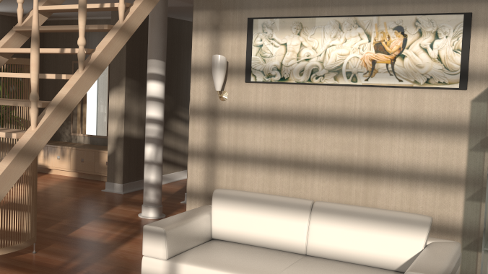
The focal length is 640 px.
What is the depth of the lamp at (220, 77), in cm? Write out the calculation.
Opposite edges: (220, 54), (220, 100)
Real size ≈ 35.3 cm
Size in pixels = 100 − 54 = 46 px
Depth = focal length × real size / size in pixels = 640 × 35.3 / 46 = 491.1 cm
